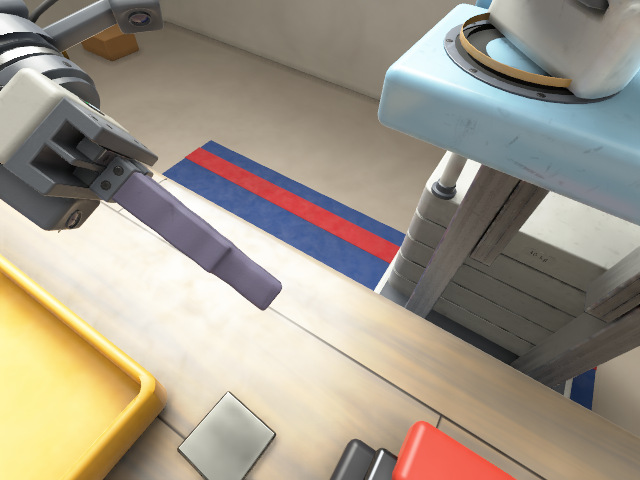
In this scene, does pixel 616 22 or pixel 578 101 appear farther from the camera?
pixel 578 101

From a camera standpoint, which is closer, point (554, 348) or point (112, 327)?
point (112, 327)

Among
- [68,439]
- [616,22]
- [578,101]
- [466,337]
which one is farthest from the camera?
[466,337]

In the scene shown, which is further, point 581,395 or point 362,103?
point 362,103

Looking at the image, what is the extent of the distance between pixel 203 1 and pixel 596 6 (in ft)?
9.105

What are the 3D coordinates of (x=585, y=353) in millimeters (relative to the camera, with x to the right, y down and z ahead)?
(493, 211, 649)

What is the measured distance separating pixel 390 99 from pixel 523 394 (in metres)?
0.305

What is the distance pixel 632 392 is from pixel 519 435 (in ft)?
3.913

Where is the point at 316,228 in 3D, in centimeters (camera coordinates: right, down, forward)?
(-1.5, -4.8, 146.2)

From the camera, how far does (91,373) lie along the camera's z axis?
32.2cm

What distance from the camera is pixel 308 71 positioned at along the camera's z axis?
227.3cm

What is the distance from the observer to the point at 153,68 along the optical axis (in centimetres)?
221.7

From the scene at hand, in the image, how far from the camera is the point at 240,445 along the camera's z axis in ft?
0.968

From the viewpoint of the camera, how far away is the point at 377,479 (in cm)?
24.5

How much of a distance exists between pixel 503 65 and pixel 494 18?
0.087 metres

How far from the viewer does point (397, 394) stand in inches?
13.14

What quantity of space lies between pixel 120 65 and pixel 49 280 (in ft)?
7.764

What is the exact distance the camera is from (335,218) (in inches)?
58.99

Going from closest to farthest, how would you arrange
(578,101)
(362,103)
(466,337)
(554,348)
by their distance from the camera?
(578,101) < (554,348) < (466,337) < (362,103)

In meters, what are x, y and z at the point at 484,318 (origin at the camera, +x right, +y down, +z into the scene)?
(0.431, 0.206, 0.915)

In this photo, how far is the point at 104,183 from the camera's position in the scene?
0.173 m

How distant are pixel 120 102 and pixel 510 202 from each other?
2.128 meters

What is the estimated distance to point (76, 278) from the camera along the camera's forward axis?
1.278ft
